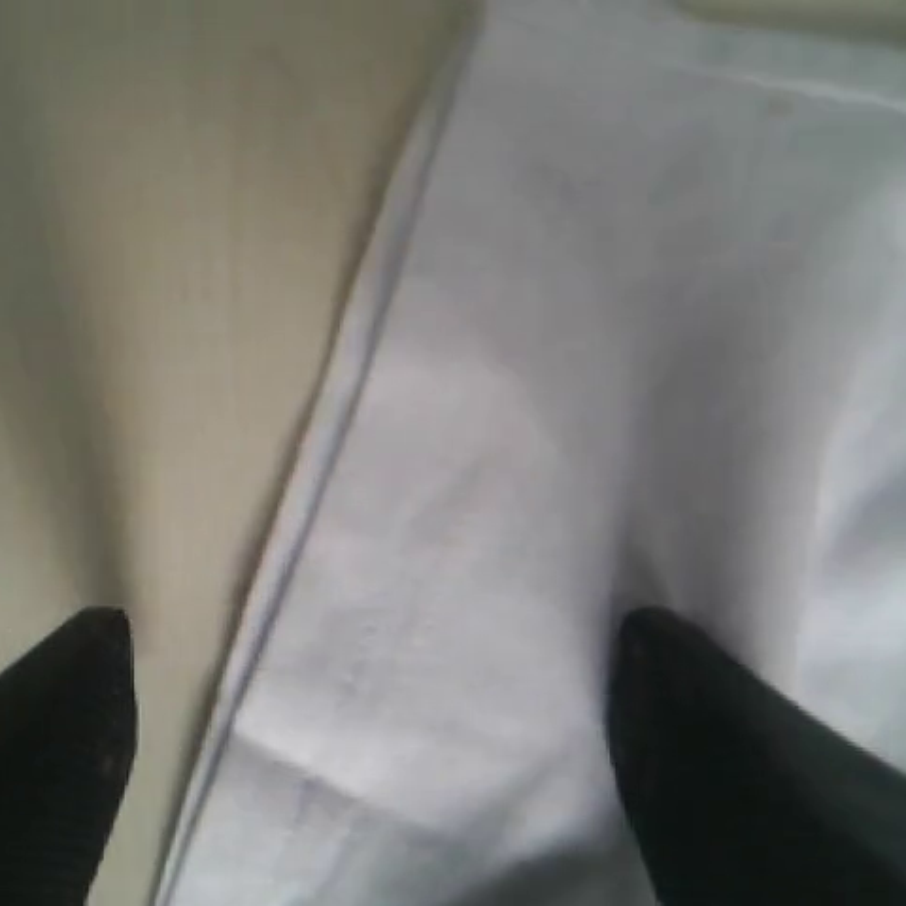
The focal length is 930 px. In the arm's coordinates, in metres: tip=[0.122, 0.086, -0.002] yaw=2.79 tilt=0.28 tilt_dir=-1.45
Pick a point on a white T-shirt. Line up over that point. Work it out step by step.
White T-shirt: at (621, 378)
Where the gripper would land: (377, 639)
Gap right in the picture ≈ 0.032 m
Gap up in the picture ≈ 0.037 m
Picture right, in the arm's axes = (cos(yaw), sin(yaw)) = (cos(2.79), sin(2.79)) = (-0.939, 0.344)
Picture up, in the arm's axes = (-sin(yaw), cos(yaw)) = (-0.344, -0.939)
Move = gap right × picture right + gap up × picture up = 0.032 × (-0.939, 0.344) + 0.037 × (-0.344, -0.939) = (-0.043, -0.024) m
Goal = tip + move = (0.122, 0.086) + (-0.043, -0.024) = (0.079, 0.062) m
Distance to move = √((-0.043)² + (-0.024)²) = 0.049 m
Already lined up (within 0.02 m)? 0.049 ≥ 0.02, so no
